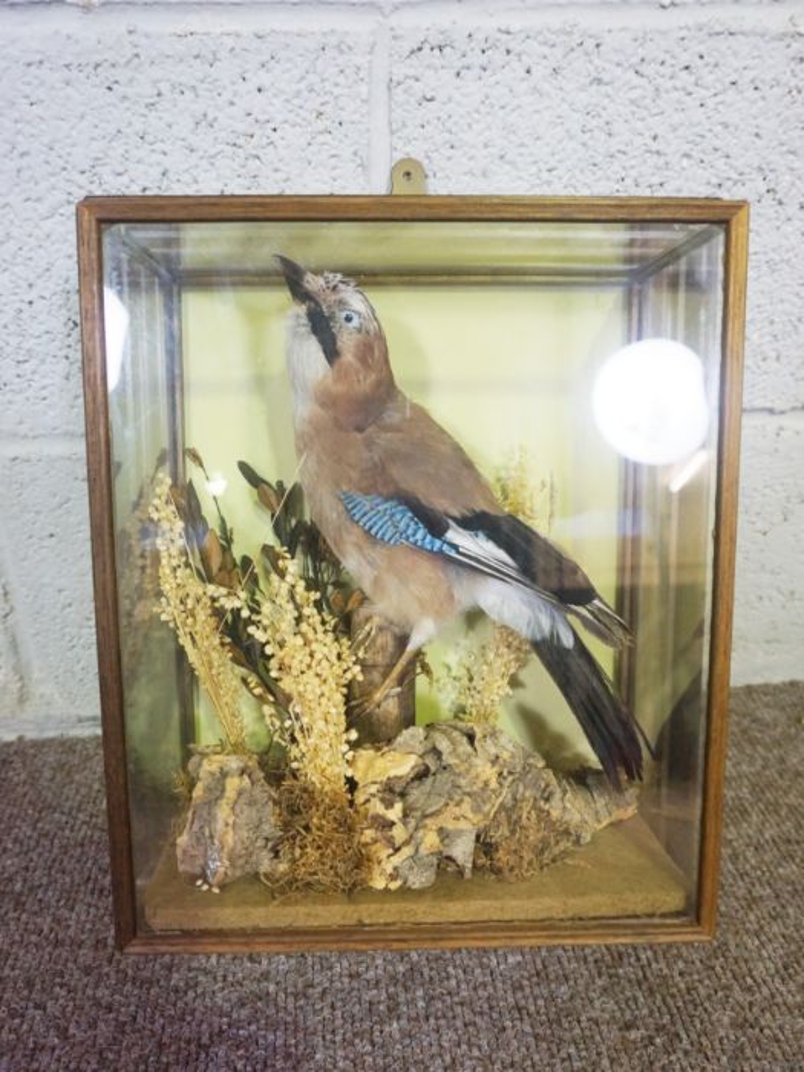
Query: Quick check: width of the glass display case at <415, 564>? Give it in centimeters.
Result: 32.3 centimeters
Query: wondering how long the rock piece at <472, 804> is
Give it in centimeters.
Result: 14.3 centimeters
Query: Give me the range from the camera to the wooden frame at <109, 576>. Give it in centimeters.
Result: 72.2 centimeters
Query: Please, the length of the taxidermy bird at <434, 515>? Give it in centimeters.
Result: 32.4 centimeters
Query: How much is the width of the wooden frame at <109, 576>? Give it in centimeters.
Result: 30.6 centimeters
